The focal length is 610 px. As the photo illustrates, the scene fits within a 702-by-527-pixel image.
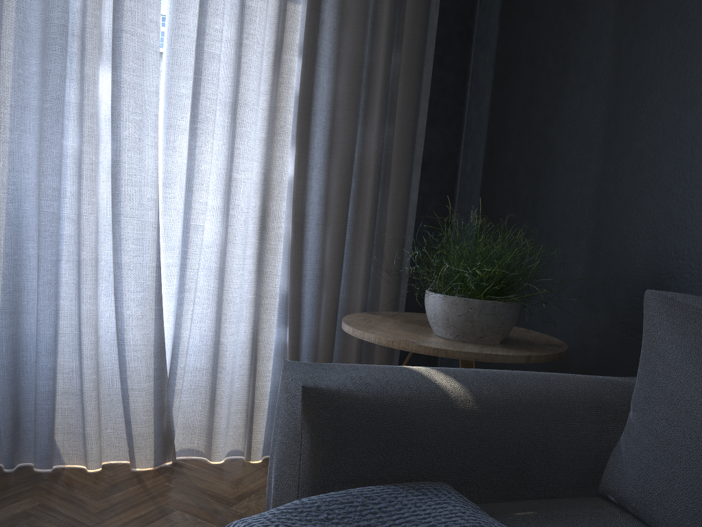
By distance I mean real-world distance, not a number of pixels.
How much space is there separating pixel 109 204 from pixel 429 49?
1.26m

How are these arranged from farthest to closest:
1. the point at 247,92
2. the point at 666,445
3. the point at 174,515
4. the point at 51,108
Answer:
the point at 247,92 → the point at 51,108 → the point at 174,515 → the point at 666,445

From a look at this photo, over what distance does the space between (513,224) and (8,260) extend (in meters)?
1.62

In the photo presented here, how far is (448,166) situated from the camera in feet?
8.14

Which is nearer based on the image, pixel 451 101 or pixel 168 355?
pixel 168 355

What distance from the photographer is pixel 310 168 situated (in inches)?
82.7

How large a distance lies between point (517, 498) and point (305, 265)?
4.03 feet

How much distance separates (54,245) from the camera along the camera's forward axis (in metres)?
1.87

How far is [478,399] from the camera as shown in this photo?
110cm

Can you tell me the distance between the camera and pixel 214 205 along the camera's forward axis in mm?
2067

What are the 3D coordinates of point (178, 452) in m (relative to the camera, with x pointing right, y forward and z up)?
(-0.60, 2.11, -0.62)

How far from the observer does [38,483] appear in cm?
183

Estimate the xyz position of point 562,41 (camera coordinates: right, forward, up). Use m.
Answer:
(0.66, 1.89, 0.72)

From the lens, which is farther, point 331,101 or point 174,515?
point 331,101

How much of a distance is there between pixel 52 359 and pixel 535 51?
6.07 ft

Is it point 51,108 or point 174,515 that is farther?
point 51,108

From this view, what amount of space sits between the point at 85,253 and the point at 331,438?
1.23 meters

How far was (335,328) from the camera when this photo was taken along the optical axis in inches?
85.9

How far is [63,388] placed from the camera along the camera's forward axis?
194 cm

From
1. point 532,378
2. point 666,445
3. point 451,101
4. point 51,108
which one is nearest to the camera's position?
point 666,445

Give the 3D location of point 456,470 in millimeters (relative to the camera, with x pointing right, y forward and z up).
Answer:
(182, 1044, -338)

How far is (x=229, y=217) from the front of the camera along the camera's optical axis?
80.4 inches

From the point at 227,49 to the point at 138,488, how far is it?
1.44 metres
